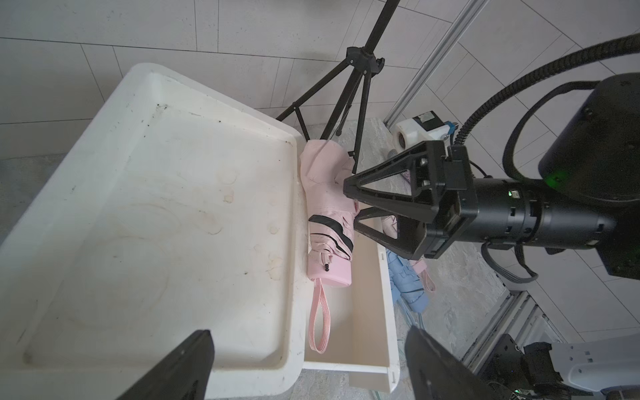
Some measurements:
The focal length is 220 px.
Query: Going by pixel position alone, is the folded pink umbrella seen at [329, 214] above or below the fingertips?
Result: above
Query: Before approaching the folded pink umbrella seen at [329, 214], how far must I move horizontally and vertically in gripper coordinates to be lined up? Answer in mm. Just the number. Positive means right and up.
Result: (19, -25)
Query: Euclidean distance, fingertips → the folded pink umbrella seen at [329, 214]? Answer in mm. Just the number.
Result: 152
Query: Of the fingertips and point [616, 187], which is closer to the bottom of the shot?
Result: the fingertips
